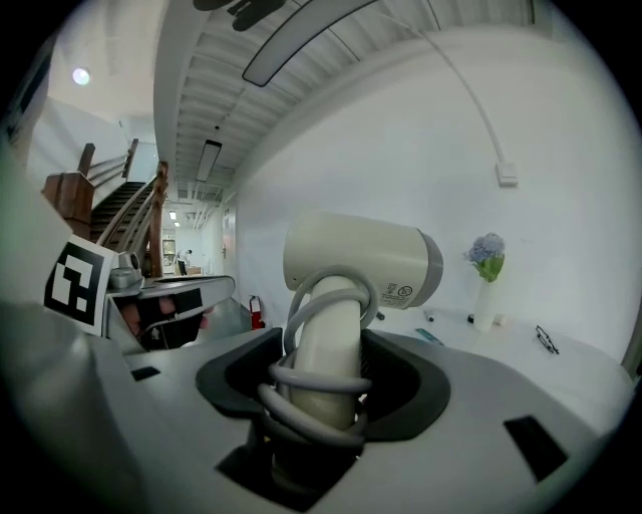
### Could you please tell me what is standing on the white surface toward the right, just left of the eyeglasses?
A white vase with flowers

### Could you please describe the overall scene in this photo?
A cream-coloured appliance with a grey cord wound around its handle sits in a dark holder in the foreground. Behind it is a white wall, with a vase of flowers and a pair of glasses on a white surface to the right. A staircase with wooden railings and a corridor with ceiling lights are visible on the left.

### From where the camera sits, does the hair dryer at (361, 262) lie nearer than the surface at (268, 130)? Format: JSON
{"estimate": true}

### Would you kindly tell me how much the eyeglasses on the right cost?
The photo can't show their price.

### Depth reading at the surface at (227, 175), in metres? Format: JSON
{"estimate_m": 2.65}

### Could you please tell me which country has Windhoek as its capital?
Namibia

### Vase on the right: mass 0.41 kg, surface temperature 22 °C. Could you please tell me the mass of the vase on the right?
The mass of the vase is given as 0.41 kg.

